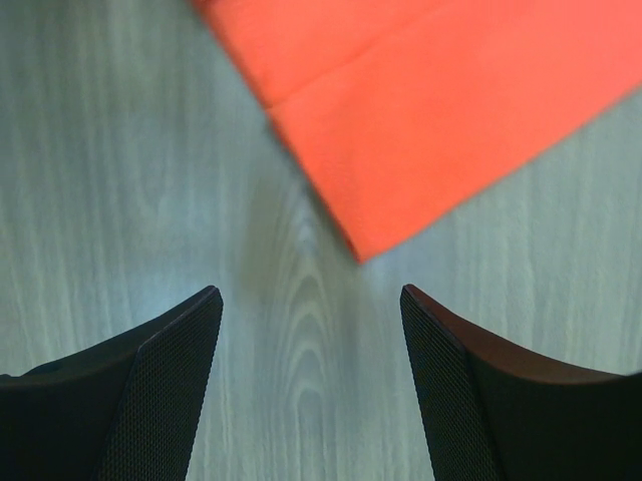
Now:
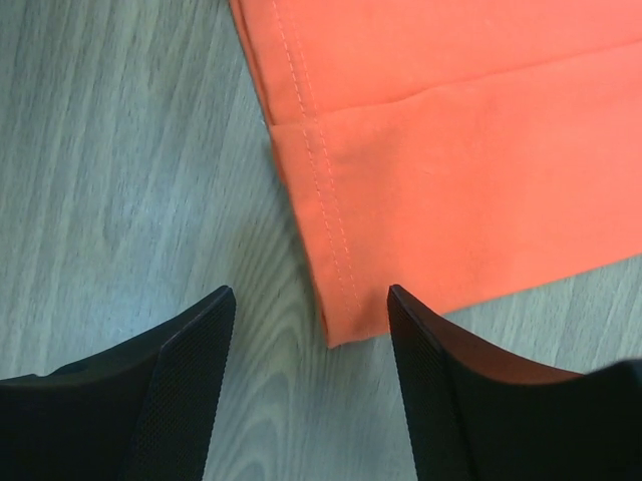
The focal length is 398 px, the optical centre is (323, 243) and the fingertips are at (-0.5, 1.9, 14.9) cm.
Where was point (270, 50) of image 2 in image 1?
[248, 47]
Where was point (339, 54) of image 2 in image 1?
[303, 33]
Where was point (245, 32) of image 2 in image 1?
[225, 41]
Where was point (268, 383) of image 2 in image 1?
[301, 285]
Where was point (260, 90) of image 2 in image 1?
[249, 82]
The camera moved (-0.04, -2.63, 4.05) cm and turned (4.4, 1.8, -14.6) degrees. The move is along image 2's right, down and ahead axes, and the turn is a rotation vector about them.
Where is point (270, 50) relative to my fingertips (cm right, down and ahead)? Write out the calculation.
Match in image 1: (248, 47)
Lens distortion: too large to triangulate
Depth ≈ 15.1 cm
Right of the camera = (x − centre x) × depth ÷ focal length = (270 − 323) × 15.1 ÷ 398 = -2.0 cm
Down from the camera = (y − centre y) × depth ÷ focal length = (50 − 243) × 15.1 ÷ 398 = -7.3 cm
Offset = (right, down, depth) − fingertips = (-2.0, -7.3, 15.1) − (-0.5, 1.9, 14.9) = (-1.5, -9.2, 0.2) cm
If I closed now, would that point be between the fingertips? no
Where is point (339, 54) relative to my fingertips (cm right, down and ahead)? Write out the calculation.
Match in image 1: (303, 33)
Lens distortion: too large to triangulate
Depth ≈ 15.4 cm
Right of the camera = (x − centre x) × depth ÷ focal length = (339 − 323) × 15.4 ÷ 398 = 0.6 cm
Down from the camera = (y − centre y) × depth ÷ focal length = (54 − 243) × 15.4 ÷ 398 = -7.3 cm
Offset = (right, down, depth) − fingertips = (0.6, -7.3, 15.4) − (-0.5, 1.9, 14.9) = (1.1, -9.2, 0.5) cm
If I closed now, would that point be between the fingertips? no
